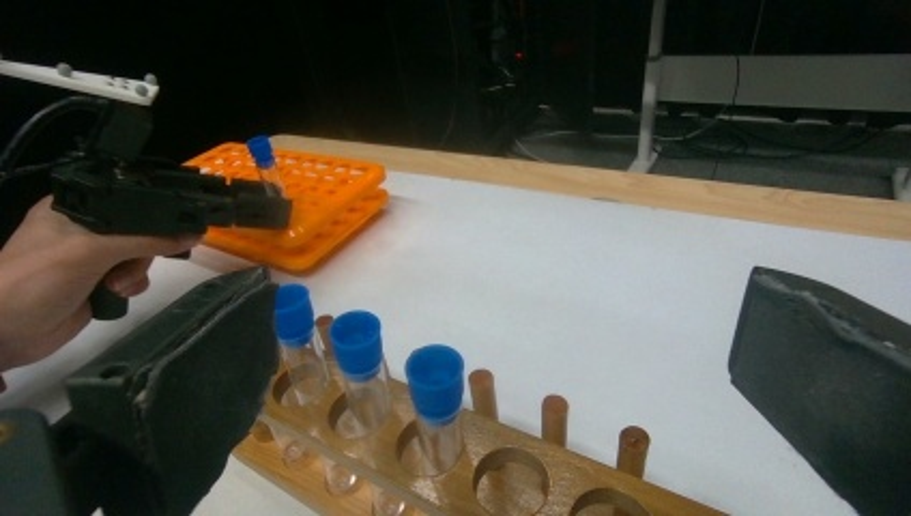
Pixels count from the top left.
direction to move the blue-capped test tube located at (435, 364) to reach the blue screw cap located at (295, 321), left or right: left
depth from camera, the orange rack located at (336, 194) vs the blue-capped test tube: farther
The answer for where the blue-capped test tube is vertically in the image relative to the orange rack located at (336, 194) is down.
the depth move for the orange rack located at (336, 194) to reach the blue screw cap located at (295, 321), relative to the camera, is closer
In image terms, the vertical direction the orange rack located at (336, 194) must move to reach the blue screw cap located at (295, 321) is down.
